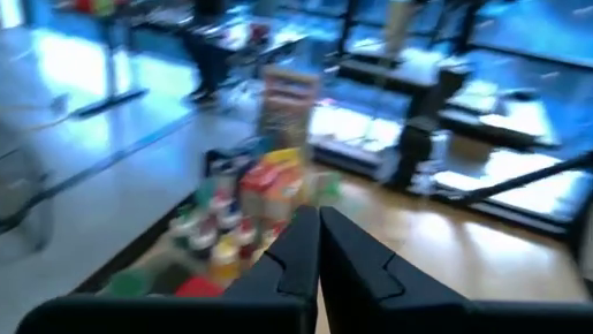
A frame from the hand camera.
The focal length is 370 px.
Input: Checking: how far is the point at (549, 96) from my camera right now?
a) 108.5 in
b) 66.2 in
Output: a
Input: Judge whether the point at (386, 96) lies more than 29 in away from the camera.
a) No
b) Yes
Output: b
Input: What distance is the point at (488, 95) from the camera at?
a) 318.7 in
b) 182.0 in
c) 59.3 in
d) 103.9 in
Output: c
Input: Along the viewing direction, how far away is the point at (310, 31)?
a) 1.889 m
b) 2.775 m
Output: b
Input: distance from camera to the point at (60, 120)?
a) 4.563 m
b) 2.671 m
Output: b
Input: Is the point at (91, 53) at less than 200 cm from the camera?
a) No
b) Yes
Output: a
